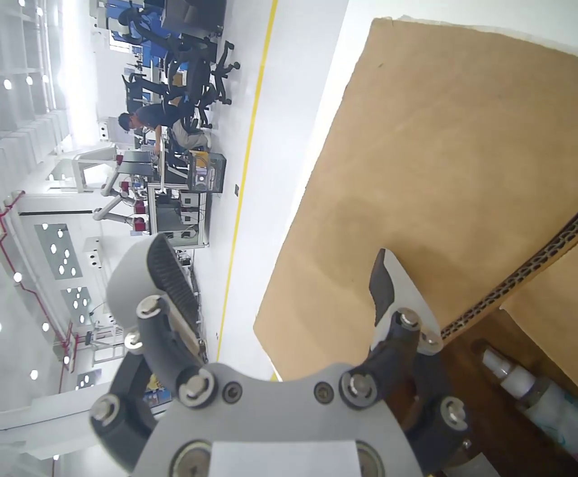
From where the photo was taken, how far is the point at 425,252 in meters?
0.11

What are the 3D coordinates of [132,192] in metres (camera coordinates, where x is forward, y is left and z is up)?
(3.153, 2.209, 0.710)

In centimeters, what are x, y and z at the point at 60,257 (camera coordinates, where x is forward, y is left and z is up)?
(495.0, 535.8, -42.7)

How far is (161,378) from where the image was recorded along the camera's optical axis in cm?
6.3

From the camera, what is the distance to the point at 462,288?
96mm

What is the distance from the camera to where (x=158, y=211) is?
3428 millimetres

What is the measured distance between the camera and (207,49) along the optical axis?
2.10 metres

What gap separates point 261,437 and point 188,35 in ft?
11.73

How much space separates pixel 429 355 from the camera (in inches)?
3.05

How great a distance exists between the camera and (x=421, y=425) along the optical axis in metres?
0.06

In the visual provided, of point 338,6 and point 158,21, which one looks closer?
point 338,6

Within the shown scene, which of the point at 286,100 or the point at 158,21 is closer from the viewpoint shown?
the point at 286,100

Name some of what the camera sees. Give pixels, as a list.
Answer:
- small white bottle (510, 375)

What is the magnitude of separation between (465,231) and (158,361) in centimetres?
13.0

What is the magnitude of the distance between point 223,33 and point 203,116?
0.96 m

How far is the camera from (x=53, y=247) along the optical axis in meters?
4.83

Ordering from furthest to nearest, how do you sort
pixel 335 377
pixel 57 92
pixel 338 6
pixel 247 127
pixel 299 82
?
pixel 57 92, pixel 247 127, pixel 299 82, pixel 338 6, pixel 335 377

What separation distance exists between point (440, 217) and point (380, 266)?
1.41 inches
